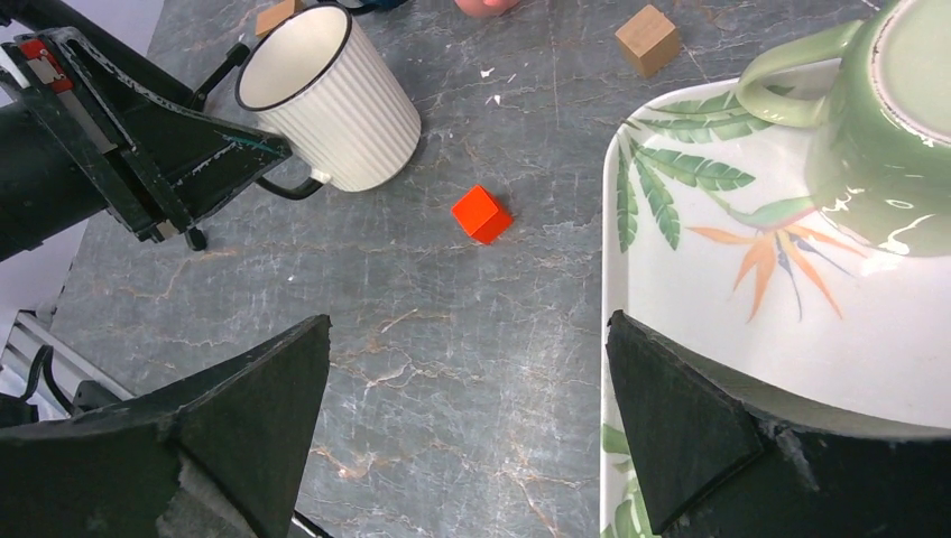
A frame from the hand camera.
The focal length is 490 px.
The direction the handle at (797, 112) must move sideways to be horizontally centred in the image is left.
the on-screen vertical direction for getting the handle to the leaf-print tray at (731, 268) is down
With the camera unmoved, the horizontal direction the leaf-print tray at (731, 268) must move in to be centred is left.
To reach the white ribbed mug at (322, 92), the green mug at (879, 148) would have to move horizontally in the image, toward the left.
the depth move for the green mug at (879, 148) to reach the handle, relative to the camera, is farther
